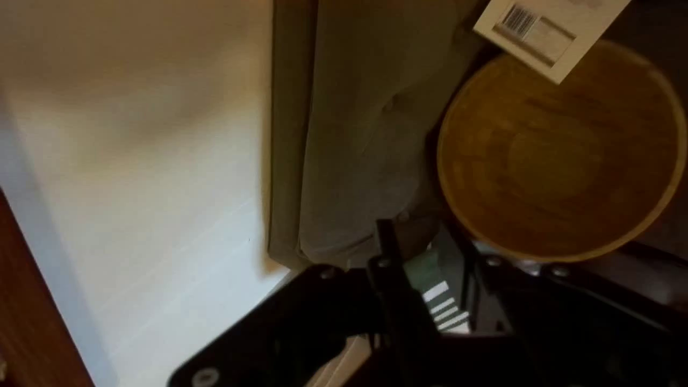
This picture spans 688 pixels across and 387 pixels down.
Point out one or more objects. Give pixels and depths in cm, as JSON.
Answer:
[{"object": "wooden bowl", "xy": [562, 156], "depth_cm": 54.2}]

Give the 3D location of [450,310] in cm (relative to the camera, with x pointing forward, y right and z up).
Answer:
(51.0, 13.4, -14.8)

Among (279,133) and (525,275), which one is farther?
(279,133)

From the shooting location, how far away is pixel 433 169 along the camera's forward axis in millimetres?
577

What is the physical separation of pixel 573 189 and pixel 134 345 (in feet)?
2.036

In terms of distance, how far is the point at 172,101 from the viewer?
418mm

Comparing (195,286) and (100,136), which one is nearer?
(100,136)

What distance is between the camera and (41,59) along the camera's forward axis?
29.8 centimetres

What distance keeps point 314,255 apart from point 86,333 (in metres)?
0.309

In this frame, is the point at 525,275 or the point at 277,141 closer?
the point at 525,275

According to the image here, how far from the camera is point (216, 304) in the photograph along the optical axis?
65.4cm

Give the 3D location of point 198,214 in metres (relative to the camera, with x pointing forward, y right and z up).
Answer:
(0.524, -0.198, -0.024)

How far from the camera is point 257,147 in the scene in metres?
0.573

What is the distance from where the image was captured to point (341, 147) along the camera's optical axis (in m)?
0.500

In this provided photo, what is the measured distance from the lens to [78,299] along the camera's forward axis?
0.409 metres

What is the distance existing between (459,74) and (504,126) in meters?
0.107

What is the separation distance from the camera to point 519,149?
567mm

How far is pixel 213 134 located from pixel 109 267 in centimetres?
19.0
